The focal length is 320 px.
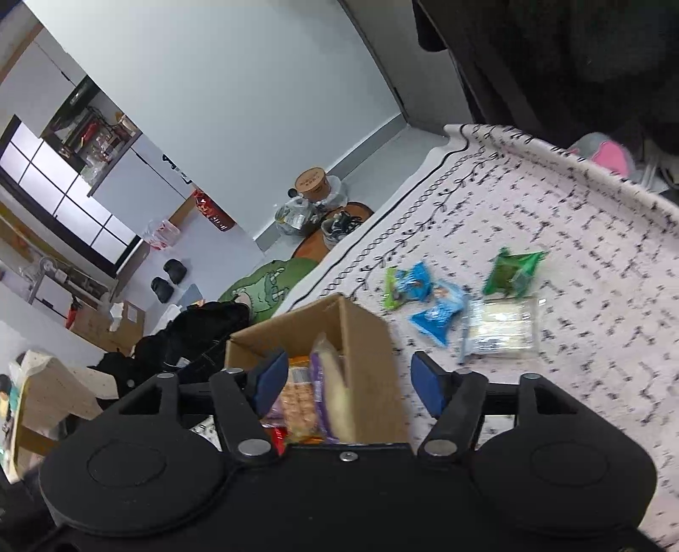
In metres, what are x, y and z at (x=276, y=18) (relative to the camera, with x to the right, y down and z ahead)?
(-0.269, -0.961, 0.851)

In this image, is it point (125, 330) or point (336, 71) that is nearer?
point (336, 71)

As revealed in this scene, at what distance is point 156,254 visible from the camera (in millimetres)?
2149

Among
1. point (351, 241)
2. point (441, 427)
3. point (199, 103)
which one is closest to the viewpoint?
point (441, 427)

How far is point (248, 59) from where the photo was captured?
914 mm

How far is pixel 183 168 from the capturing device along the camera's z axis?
3.427 ft

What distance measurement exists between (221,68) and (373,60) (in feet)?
2.086

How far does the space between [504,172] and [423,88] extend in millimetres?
950

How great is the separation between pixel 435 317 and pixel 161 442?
0.874ft

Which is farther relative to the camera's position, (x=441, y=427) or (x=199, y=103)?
(x=199, y=103)

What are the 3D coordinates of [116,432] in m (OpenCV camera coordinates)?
(-0.051, 0.034, 0.049)

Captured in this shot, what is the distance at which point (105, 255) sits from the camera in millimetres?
2398

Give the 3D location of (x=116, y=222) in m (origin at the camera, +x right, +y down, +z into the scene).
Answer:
(-2.130, -0.518, 2.305)

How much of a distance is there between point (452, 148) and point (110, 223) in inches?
118.46

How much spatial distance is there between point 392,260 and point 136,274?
2.595 meters

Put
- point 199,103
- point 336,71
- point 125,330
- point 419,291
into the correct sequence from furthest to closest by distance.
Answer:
point 125,330 → point 336,71 → point 199,103 → point 419,291

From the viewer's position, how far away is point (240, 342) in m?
0.326

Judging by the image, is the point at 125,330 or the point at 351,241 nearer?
the point at 351,241

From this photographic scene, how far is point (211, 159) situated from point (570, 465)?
50.57 inches

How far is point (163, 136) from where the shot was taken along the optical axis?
3.054 feet

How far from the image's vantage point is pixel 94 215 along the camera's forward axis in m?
2.155

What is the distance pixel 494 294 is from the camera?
0.283 m

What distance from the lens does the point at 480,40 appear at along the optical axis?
24.0 cm
